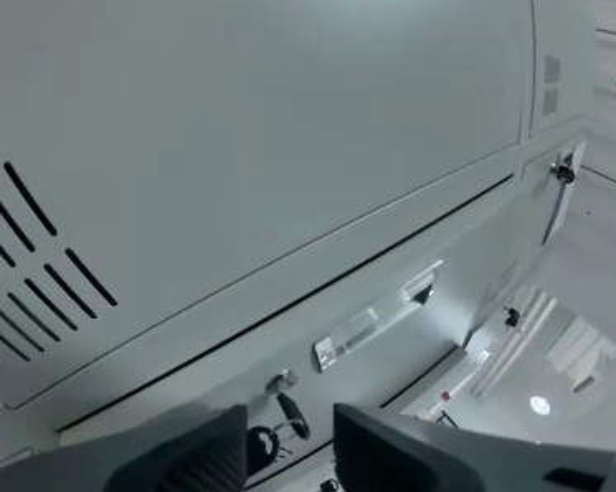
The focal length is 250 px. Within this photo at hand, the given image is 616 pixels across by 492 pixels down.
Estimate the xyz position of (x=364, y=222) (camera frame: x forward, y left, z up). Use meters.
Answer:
(0.137, -0.031, 0.013)

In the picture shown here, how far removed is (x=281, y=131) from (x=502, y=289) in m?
0.450

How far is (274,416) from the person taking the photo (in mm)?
173

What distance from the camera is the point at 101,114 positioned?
0.062 meters

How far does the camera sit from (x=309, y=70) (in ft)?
0.293

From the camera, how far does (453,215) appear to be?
7.03 inches

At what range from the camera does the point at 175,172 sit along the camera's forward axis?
82mm

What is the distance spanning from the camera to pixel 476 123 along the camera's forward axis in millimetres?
150

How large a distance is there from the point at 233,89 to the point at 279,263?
77mm

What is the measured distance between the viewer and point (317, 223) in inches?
4.83

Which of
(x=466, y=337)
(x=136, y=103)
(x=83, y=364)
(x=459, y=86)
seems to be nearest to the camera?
(x=136, y=103)

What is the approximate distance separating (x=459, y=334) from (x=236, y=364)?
1.184 feet

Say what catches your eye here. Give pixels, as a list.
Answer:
- key (286, 413)

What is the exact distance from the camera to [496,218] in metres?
0.222

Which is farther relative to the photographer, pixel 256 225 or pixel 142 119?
pixel 256 225

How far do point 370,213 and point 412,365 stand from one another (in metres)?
0.246

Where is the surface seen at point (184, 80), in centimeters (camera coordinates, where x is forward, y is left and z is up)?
(7.1, 3.9, 5.6)

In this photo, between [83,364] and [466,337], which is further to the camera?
[466,337]
